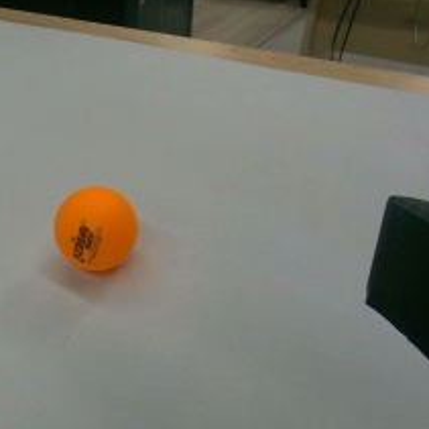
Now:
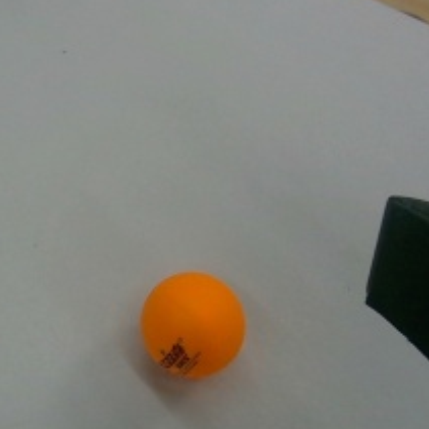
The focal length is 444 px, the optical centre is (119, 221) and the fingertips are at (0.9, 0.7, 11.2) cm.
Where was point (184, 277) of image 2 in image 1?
[82, 190]
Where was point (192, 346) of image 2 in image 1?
[93, 224]
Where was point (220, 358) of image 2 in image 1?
[121, 242]
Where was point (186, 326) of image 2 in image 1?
[86, 212]
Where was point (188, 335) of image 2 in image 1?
[89, 217]
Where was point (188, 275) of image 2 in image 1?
[86, 189]
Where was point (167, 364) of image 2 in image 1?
[80, 251]
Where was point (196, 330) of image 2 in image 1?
[94, 213]
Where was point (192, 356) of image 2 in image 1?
[95, 232]
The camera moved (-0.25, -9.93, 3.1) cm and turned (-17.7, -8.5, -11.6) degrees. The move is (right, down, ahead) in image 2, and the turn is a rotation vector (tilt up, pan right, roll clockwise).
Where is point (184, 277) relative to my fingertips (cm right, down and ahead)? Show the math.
In image 1: (82, 190)
Lens distortion: small
Without the rotation = (82, 190) rotated by (17.7, 8.5, 11.6) degrees = (170, 45)
Disparity in y = 45 - 277 = -232 px
Pixels from centre = 45 - 221 = -176 px
Depth = (focal length × move down - pixels from centre × move ahead) / disparity = (444 × (-9.93) - (-176) × 3.1) / (-232) = (-4408.92 - (-545.6)) / (-232) = -3863.32 / (-232) = 16.7 cm
Right of the camera = (x - centre x) × depth / focal length = (184 - 119) × 16.7 / 444 = 2.4 cm
Down from the camera = (y - centre y) × depth / focal length = (277 - 221) × 16.7 / 444 = 2.1 cm
From the fingertips = (right, down, depth) - fingertips = (2.4, 2.1, 16.7) - (0.9, 0.7, 11.2) = (1.5, 1.4, 5.5) cm
Would the fingertips close on that exact spot? no
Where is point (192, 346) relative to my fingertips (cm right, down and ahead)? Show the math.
In image 1: (93, 224)
Lens distortion: small
Without the rotation = (93, 224) rotated by (17.7, 8.5, 11.6) degrees = (174, 84)
Disparity in y = 84 - 346 = -262 px
Pixels from centre = 84 - 221 = -137 px
Depth = (focal length × move down - pixels from centre × move ahead) / disparity = (444 × (-9.93) - (-137) × 3.1) / (-262) = (-4408.92 - (-424.7)) / (-262) = -3984.22 / (-262) = 15.2 cm
Right of the camera = (x - centre x) × depth / focal length = (192 - 119) × 15.2 / 444 = 2.5 cm
Down from the camera = (y - centre y) × depth / focal length = (346 - 221) × 15.2 / 444 = 4.3 cm
From the fingertips = (right, down, depth) - fingertips = (2.5, 4.3, 15.2) - (0.9, 0.7, 11.2) = (1.6, 3.6, 4.0) cm
Would the fingertips close on that exact spot? no
